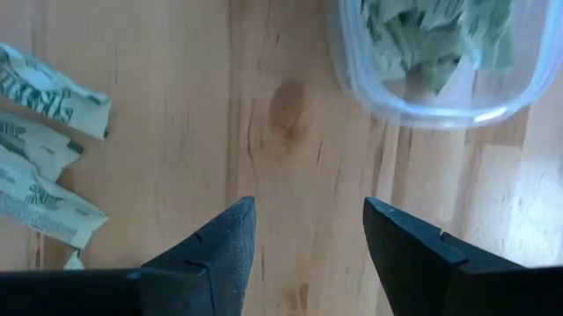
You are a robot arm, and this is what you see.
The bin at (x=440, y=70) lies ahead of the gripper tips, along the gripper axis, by 65 mm.
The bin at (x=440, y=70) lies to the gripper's right.
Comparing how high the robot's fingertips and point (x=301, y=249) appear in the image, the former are higher.
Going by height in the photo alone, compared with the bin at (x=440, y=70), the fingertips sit lower.
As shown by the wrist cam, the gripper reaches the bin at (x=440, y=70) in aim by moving up.
